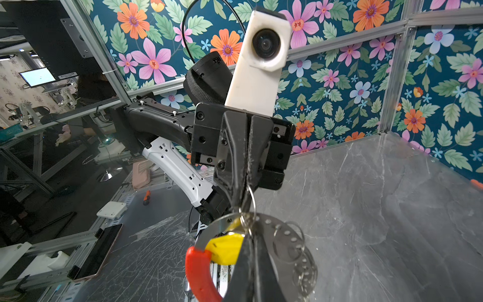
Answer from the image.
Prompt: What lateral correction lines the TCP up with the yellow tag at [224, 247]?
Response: left by 0.014m

